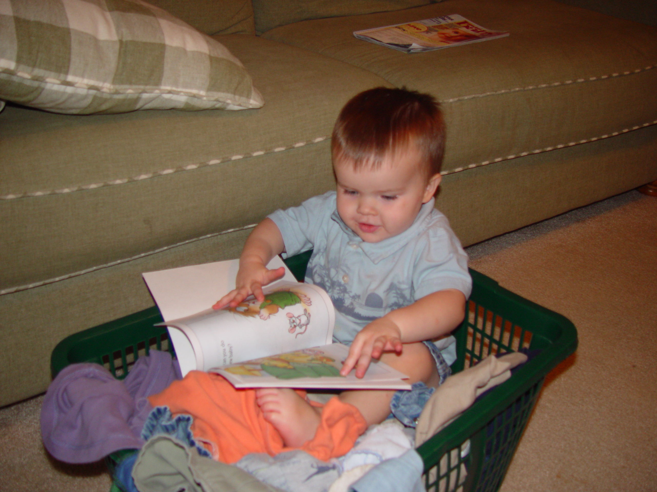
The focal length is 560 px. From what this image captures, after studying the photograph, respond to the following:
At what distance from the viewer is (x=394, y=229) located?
761 mm

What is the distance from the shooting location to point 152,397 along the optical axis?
642 mm

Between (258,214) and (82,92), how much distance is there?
0.31 meters

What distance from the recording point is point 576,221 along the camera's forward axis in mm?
1445

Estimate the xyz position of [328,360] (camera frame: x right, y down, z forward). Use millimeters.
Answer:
(0, 136, 660)

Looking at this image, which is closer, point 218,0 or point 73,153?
point 73,153

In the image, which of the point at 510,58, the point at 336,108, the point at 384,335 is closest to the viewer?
the point at 384,335

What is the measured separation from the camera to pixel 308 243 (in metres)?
0.90

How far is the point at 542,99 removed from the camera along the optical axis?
43.3 inches

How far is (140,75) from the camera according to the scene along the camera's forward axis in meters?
0.75

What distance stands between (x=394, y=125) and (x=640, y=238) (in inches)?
37.2

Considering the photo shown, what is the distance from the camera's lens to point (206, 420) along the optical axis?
0.62 m

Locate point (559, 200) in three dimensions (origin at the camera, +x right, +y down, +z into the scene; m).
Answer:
(0.54, -0.11, 1.31)

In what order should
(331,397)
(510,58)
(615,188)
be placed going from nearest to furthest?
(331,397)
(510,58)
(615,188)

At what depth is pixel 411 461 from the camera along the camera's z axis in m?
0.48

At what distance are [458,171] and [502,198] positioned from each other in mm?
159

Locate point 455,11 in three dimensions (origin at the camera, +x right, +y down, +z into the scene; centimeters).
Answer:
(34, -63, 149)

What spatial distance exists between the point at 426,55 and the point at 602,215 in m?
0.70

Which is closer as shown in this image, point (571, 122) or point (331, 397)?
point (331, 397)

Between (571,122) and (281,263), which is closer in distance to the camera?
(281,263)

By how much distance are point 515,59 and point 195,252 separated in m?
0.74

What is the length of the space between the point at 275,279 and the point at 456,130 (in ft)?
1.53

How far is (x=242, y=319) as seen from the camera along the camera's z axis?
2.27 feet
